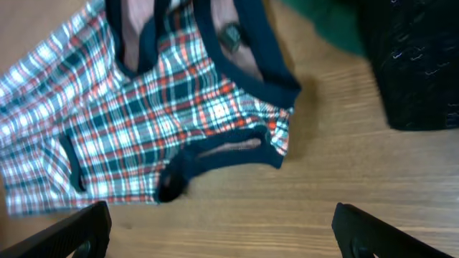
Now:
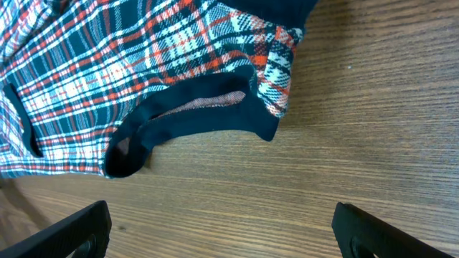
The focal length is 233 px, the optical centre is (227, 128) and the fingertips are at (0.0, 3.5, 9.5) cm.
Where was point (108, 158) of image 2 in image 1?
[158, 188]
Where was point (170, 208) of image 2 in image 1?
[201, 225]
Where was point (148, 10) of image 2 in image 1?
[196, 91]
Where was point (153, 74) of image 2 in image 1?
[196, 129]
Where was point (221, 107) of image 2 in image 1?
[244, 149]
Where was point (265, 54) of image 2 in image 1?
[274, 122]
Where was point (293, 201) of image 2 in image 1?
[295, 209]
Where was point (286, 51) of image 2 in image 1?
[285, 121]
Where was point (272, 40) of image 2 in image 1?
[278, 116]
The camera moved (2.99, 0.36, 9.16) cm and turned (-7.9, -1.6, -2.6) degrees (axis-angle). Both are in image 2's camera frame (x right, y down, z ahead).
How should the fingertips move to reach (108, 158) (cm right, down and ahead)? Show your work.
Match in image 1: (158, 188)
Lens distortion: small
With the camera's turn undone = (158, 188) rotated by (7.9, 1.6, 2.6) degrees = (165, 151)
Shift in x = 165 - 108 = 57 px
Pixels from centre = 165 - 227 = -62 px
Depth = (focal length * move right - pixels from centre * move ahead) / shift = (233 * 2.99 - (-62) * 9.16) / 57 = (696.67 - (-567.92)) / 57 = 1264.59 / 57 = 22.2 cm
Right of the camera = (x - centre x) * depth / focal length = (108 - 227) * 22.2 / 233 = -11.3 cm
Down from the camera = (y - centre y) * depth / focal length = (158 - 128) * 22.2 / 233 = 2.9 cm
Offset = (right, down, depth) - fingertips = (-11.3, 2.9, 22.2) - (0.0, 3.5, 9.5) = (-11.3, -0.6, 12.7) cm
Between the fingers? no
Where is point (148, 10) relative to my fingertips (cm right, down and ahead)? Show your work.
Match in image 1: (196, 91)
Lens distortion: small
With the camera's turn undone = (196, 91) rotated by (7.9, 1.6, 2.6) degrees = (204, 56)
Shift in x = 204 - 148 = 56 px
Pixels from centre = 204 - 227 = -23 px
Depth = (focal length * move right - pixels from centre * move ahead) / shift = (233 * 2.99 - (-23) * 9.16) / 56 = (696.67 - (-210.68)) / 56 = 907.35 / 56 = 16.2 cm
Right of the camera = (x - centre x) * depth / focal length = (148 - 227) * 16.2 / 233 = -5.5 cm
Down from the camera = (y - centre y) * depth / focal length = (10 - 128) * 16.2 / 233 = -8.2 cm
Offset = (right, down, depth) - fingertips = (-5.5, -8.2, 16.2) - (0.0, 3.5, 9.5) = (-5.5, -11.7, 6.7) cm
Between the fingers? no
